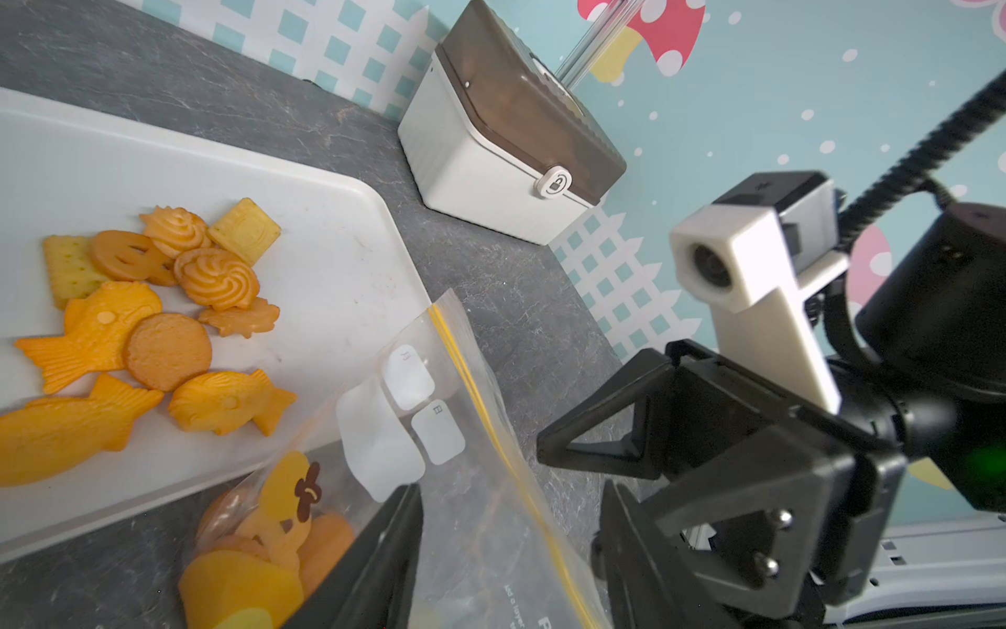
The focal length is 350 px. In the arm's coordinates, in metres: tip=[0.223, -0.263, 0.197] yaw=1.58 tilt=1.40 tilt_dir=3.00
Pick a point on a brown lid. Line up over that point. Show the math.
Brown lid: at (528, 116)
Where the gripper would land: (277, 624)
Gap right in the picture ≈ 0.031 m
Gap up in the picture ≈ 0.447 m
Picture right, in the arm's axes = (cos(yaw), sin(yaw)) = (cos(1.58), sin(1.58)) = (-0.009, 1.000)
Picture up, in the arm's axes = (-sin(yaw), cos(yaw)) = (-1.000, -0.009)
Move = gap right × picture right + gap up × picture up = 0.031 × (-0.009, 1.000) + 0.447 × (-1.000, -0.009) = (-0.447, 0.027) m
New position = tip + move = (0.223, -0.263) + (-0.447, 0.027) = (-0.224, -0.236) m
Distance to move = √((-0.447)² + 0.027²) = 0.448 m
Lined up already (within 0.02 m)? 0.448 ≥ 0.02, so no
